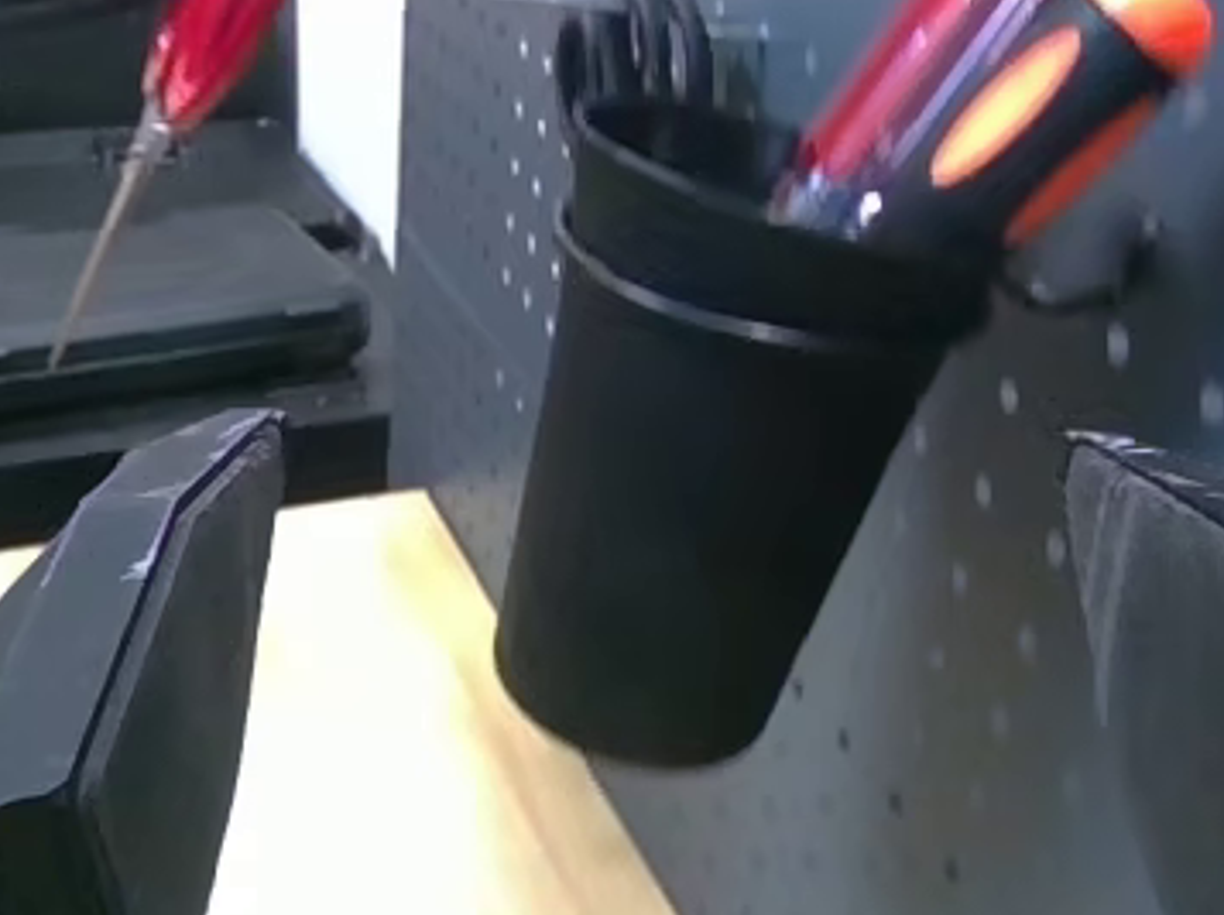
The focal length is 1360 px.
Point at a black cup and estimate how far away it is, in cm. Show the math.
Pixel: (711, 447)
Opposite edges: (530, 473), (835, 568)
Size in the image = sqrt((835 - 530)^2 + (568 - 473)^2) = 319 px
Actual size ≈ 6.1 cm
Depth = focal length * actual size / size in the image = 1360 * 6.1 / 319 = 26.0 cm
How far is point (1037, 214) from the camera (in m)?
0.23
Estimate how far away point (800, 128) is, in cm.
35.9
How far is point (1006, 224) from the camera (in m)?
0.23
